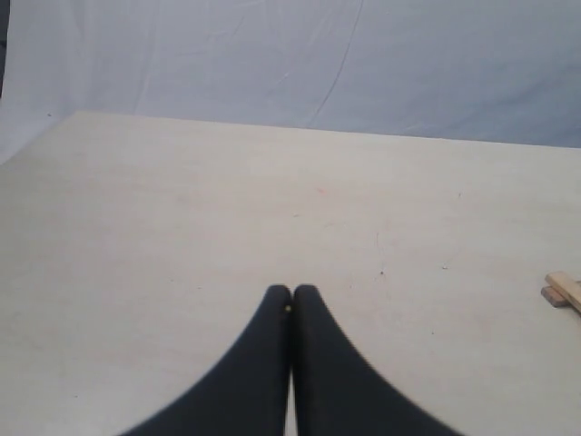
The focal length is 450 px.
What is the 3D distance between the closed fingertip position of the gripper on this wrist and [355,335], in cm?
24.6

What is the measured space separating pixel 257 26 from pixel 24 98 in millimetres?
375

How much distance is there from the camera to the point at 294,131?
0.684 metres

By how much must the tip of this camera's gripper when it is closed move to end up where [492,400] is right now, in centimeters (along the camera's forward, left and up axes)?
(18.5, -13.6, -10.5)

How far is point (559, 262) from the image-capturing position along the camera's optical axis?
43.1 cm

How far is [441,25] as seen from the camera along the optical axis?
706mm

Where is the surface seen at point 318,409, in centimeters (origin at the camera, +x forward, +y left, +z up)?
(6.5, -0.4, -3.0)

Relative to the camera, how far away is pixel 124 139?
25.31 inches

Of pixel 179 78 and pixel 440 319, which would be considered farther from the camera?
pixel 179 78

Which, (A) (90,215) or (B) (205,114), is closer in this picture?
(A) (90,215)

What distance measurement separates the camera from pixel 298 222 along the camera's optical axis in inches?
18.70

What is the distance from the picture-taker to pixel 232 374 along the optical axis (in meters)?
0.074

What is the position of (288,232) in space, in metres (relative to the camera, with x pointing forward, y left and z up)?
(0.459, 0.001, -0.036)

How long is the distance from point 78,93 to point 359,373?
78.3 centimetres

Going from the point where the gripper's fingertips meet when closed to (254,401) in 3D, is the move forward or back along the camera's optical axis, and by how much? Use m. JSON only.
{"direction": "back", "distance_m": 0.054}

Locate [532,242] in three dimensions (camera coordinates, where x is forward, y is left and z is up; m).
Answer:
(0.459, -0.248, -0.045)

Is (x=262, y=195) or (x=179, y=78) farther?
(x=179, y=78)

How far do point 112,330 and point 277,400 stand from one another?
317mm

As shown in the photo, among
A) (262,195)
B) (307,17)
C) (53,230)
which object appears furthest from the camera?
(307,17)

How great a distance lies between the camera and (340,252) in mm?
434

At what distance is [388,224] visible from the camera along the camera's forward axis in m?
0.477

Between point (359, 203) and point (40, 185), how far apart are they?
371 millimetres

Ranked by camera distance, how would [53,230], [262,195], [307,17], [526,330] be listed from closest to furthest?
1. [526,330]
2. [53,230]
3. [262,195]
4. [307,17]

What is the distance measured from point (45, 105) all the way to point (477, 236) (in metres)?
0.648

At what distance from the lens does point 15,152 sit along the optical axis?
0.602 m

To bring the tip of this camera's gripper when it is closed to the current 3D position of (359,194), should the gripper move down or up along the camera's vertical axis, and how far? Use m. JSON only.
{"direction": "up", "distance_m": 0.035}

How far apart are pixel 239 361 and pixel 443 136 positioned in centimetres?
77.9
